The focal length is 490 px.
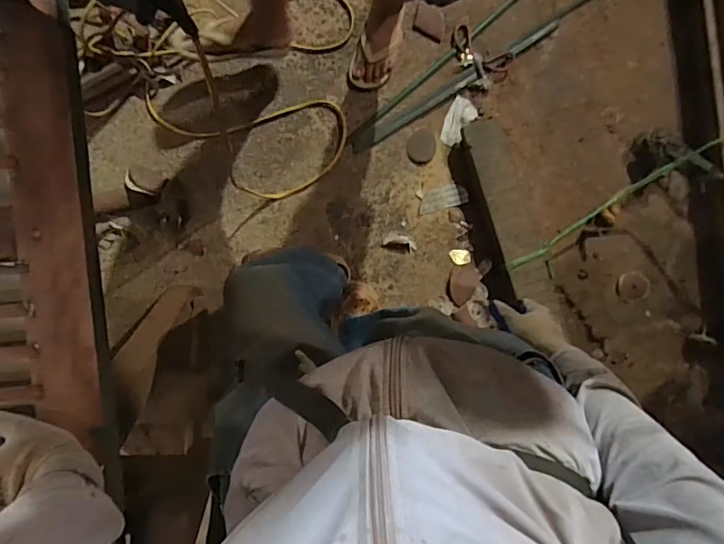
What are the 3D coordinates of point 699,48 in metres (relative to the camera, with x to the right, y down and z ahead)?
(0.930, -0.615, 1.346)

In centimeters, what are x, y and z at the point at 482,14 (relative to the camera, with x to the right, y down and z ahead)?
(32.8, -70.2, 133.2)

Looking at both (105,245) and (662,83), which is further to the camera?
(662,83)

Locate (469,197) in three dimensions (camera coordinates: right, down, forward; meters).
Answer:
(0.288, -0.199, 1.305)

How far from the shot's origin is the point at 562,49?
136.7 centimetres

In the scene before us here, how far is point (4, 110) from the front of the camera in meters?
0.490

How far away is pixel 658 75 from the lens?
136.6 centimetres

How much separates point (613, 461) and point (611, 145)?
1.222 meters

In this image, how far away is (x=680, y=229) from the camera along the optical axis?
1350 millimetres

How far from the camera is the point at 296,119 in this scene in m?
1.273

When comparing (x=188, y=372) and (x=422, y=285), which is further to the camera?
(x=422, y=285)

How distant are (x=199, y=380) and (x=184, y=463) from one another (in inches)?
22.16

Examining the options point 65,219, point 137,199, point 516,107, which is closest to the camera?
point 65,219

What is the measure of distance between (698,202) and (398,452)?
1.500m

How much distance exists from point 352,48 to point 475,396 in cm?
115.5

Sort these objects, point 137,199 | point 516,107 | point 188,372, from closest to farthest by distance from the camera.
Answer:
1. point 188,372
2. point 137,199
3. point 516,107

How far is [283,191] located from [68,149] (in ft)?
2.532

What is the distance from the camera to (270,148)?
1.260 metres

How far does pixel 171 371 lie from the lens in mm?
1089

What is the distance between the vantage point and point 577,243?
1361 millimetres

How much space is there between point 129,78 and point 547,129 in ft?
3.618

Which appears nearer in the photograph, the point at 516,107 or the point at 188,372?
the point at 188,372

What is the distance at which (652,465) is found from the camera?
0.348m
